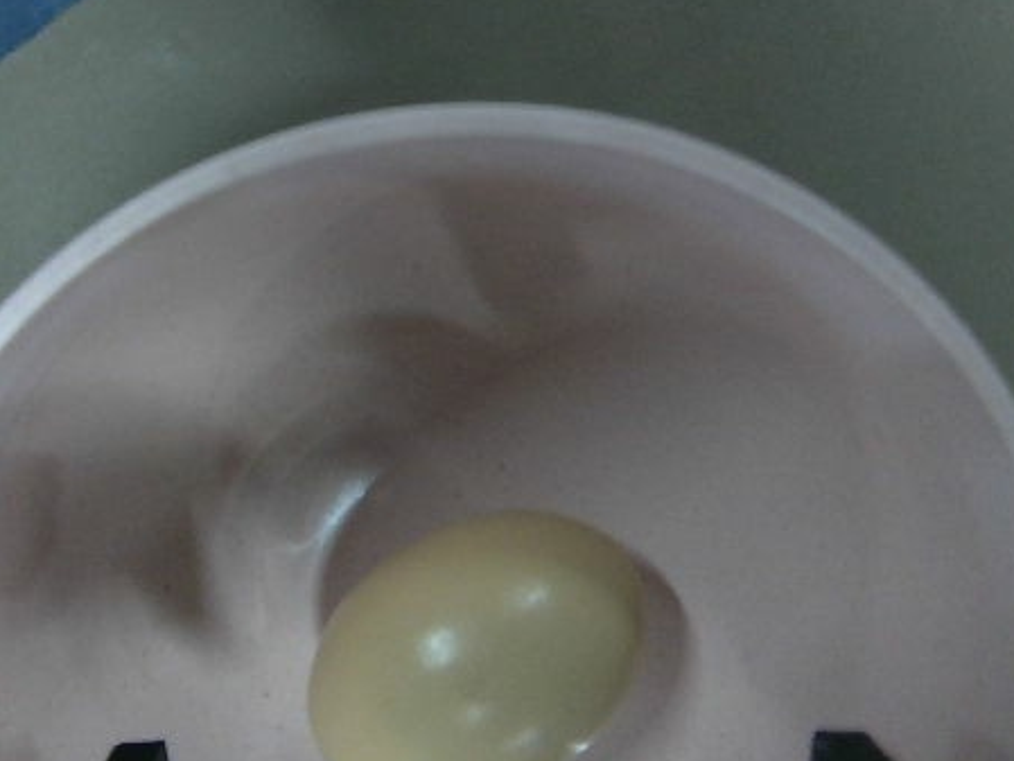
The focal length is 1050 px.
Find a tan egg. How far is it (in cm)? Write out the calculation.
Location: (479, 655)
Endpoints: (317, 741), (640, 579)
Span in pixels = √((640 − 317)² + (741 − 579)²) = 361 px
True span ≈ 5.8 cm
Depth = focal length × true span ÷ span in pixels = 1050 × 5.8 ÷ 361 = 16.9 cm
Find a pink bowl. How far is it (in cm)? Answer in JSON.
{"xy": [123, 409], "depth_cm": 15.0}
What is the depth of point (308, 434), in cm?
18.3
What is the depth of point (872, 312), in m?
0.12
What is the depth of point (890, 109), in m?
0.19
